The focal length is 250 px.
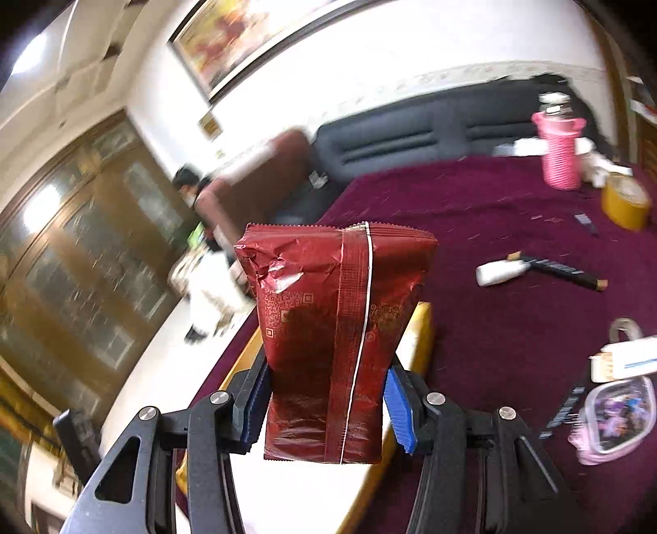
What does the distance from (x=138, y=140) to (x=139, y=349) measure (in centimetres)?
257.6

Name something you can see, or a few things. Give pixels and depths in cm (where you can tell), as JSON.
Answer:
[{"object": "white box", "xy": [624, 362]}, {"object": "yellow tape roll", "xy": [626, 201]}, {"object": "black marker", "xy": [563, 273]}, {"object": "white bottle", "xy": [499, 273], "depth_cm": 25.7}, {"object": "clear pouch", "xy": [616, 419]}, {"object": "red foil packet", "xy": [335, 321], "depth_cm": 8.7}]

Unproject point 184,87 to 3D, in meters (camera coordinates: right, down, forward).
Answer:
(-1.373, -1.925, 1.619)

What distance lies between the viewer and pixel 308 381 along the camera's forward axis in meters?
0.09

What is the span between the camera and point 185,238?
289.6 centimetres

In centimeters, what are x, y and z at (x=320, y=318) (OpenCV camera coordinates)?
(-0.1, 1.2, 8.7)

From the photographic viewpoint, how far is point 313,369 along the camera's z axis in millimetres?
92

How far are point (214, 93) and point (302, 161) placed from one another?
1.17 metres

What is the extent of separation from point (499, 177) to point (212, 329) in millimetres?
1997

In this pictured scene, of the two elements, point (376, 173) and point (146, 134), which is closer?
point (376, 173)

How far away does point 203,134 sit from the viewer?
204.4cm

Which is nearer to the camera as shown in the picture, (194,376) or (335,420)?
(335,420)

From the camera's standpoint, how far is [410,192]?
1.695 feet

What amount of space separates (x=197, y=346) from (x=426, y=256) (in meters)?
2.15

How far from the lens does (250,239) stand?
85 mm

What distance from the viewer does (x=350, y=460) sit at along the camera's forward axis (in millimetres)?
104

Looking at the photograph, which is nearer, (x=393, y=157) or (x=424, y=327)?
(x=424, y=327)

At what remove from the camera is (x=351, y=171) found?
4.809ft
